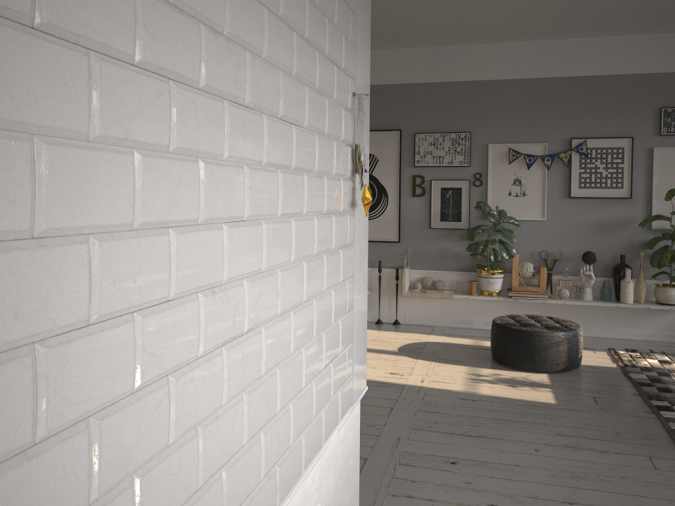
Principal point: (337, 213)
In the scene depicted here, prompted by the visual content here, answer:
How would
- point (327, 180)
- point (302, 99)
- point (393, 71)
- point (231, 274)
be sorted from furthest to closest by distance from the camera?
point (393, 71) → point (327, 180) → point (302, 99) → point (231, 274)

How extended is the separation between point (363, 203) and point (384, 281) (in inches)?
178

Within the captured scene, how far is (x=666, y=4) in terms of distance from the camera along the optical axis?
482cm

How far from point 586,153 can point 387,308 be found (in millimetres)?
2625

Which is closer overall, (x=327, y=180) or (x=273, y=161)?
(x=273, y=161)

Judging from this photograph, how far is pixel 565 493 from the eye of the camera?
2.72 metres

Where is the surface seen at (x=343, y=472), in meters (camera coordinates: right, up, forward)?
(0.02, -0.95, 2.13)

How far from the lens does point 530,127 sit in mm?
6012

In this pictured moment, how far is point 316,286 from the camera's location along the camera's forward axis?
1.70m

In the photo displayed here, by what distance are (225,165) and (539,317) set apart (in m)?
4.56

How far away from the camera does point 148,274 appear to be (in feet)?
2.88

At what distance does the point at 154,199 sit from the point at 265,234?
45 cm

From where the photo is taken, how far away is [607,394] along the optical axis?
13.5ft

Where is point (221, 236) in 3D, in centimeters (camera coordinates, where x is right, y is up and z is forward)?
(-22, -4, 111)

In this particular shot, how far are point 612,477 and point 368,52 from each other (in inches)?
93.5

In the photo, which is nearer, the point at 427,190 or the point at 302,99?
the point at 302,99

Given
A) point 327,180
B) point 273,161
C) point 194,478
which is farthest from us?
point 327,180

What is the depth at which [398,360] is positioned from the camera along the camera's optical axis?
16.2 ft

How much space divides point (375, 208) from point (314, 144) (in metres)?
4.81

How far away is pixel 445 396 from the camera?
4044mm

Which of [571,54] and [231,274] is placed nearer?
[231,274]

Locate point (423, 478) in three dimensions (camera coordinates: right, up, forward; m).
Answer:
(0.42, -1.30, 2.85)

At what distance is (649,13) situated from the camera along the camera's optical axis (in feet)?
16.6
